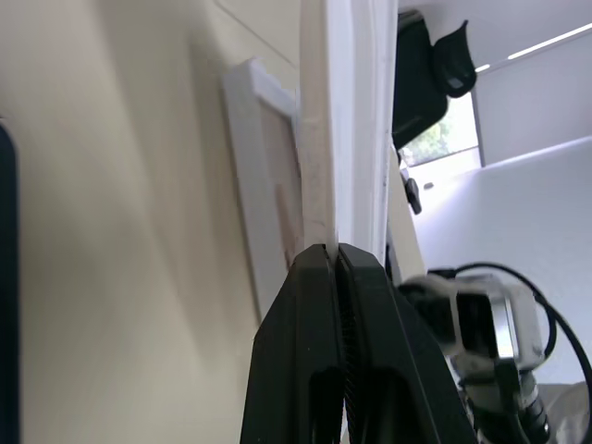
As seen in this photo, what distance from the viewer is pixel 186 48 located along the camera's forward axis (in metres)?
0.204

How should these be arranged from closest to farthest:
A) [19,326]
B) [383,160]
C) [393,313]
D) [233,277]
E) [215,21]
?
[393,313], [19,326], [383,160], [233,277], [215,21]

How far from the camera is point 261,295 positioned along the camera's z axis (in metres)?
0.206

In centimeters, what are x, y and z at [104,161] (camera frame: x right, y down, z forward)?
(-7.5, -2.4, 13.9)

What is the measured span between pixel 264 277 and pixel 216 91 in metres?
0.116

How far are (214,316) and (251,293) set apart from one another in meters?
0.032

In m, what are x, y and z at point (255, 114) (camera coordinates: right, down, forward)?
(-0.025, -0.066, 0.218)

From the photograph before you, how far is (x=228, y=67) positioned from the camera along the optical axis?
0.778ft

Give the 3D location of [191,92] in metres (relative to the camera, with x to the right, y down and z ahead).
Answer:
(-0.058, -0.072, 0.197)

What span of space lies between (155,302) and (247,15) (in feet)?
0.794

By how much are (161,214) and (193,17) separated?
0.136 m

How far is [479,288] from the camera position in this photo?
0.226 metres

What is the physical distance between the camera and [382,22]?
12.2 centimetres

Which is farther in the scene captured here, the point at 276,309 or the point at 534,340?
the point at 534,340

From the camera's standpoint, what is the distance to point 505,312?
0.693ft

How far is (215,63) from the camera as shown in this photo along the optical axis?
0.226 m

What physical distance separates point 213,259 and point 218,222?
0.069 ft

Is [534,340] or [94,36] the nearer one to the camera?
[94,36]

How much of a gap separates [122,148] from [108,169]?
0.044 feet

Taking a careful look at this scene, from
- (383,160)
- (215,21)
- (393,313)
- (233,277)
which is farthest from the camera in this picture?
(215,21)

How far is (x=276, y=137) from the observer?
0.242 m

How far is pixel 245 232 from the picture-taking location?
0.210 meters

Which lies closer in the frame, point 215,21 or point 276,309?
point 276,309
